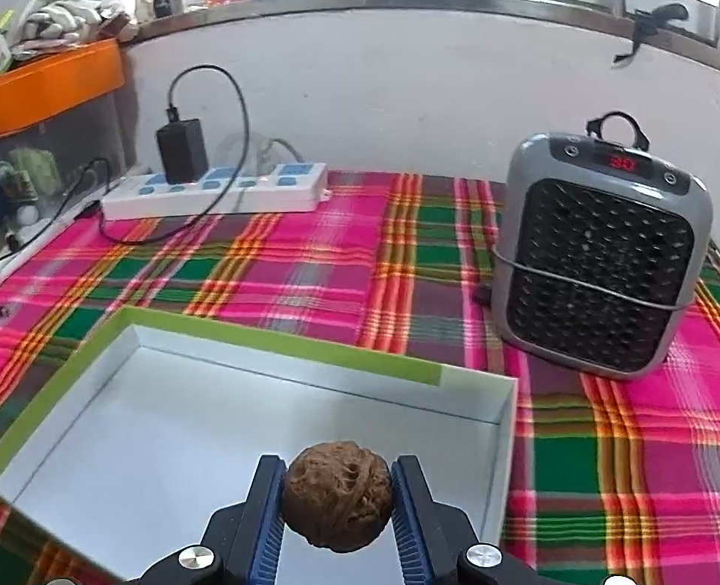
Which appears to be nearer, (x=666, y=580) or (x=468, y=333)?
(x=666, y=580)

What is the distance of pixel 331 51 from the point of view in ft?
1.660

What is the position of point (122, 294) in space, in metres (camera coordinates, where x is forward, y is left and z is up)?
(0.342, 0.194, 0.003)

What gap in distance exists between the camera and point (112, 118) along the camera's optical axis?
1.867 ft

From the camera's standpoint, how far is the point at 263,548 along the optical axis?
0.073m

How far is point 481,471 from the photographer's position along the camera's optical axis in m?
0.203

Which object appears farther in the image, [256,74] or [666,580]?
[256,74]

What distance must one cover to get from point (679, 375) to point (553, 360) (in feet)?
0.325

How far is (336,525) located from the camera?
0.305 feet

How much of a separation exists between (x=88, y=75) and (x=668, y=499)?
0.701m

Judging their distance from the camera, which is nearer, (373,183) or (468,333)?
(468,333)

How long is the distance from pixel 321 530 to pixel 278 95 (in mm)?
560

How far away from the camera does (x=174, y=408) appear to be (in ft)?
0.791

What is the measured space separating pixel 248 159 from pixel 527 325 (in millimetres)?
480

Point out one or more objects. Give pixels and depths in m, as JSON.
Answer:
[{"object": "brown wrinkled walnut", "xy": [336, 497], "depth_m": 0.094}, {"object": "plaid tablecloth", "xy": [672, 525], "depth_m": 0.167}, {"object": "grey heater", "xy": [598, 271], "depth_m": 0.217}, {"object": "power strip", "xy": [211, 187], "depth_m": 0.449}]

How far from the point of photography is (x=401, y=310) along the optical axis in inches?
12.20

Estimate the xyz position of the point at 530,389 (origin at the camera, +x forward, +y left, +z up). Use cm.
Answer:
(24.8, -9.9, -5.3)

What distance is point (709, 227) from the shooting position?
18.3 centimetres
